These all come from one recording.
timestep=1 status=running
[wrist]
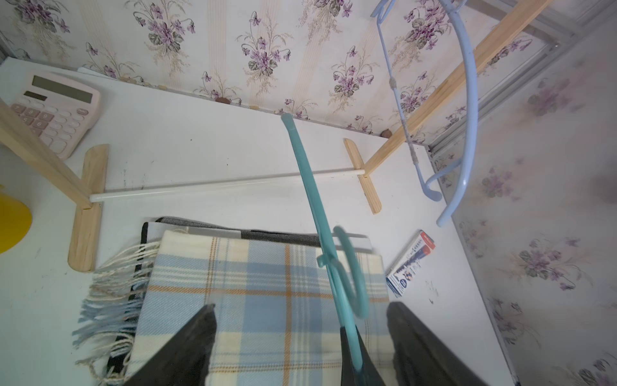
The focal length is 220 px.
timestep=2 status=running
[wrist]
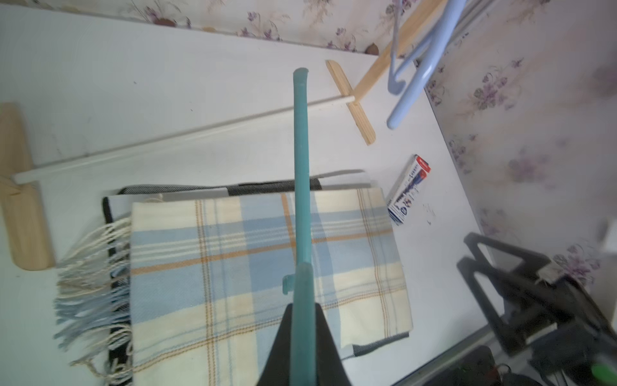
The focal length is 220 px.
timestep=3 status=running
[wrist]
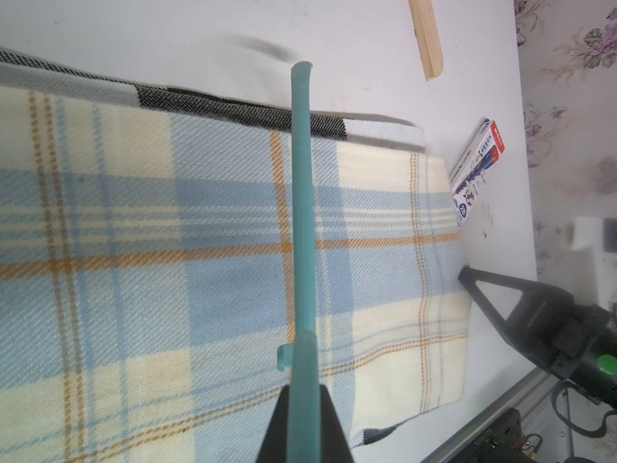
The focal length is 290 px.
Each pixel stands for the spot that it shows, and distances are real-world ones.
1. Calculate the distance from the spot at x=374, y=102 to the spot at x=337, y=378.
26.4 cm
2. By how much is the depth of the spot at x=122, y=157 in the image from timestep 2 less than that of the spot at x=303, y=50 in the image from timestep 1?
18.0 cm
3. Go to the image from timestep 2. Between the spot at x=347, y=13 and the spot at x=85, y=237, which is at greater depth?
The spot at x=347, y=13
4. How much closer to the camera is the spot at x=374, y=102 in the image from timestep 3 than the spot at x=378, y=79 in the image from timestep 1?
26.6 cm
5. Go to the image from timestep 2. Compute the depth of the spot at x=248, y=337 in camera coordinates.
30.3 cm
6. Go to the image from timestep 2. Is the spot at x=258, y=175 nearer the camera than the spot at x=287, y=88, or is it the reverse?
The spot at x=258, y=175
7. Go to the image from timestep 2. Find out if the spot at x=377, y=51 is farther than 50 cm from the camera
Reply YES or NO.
YES
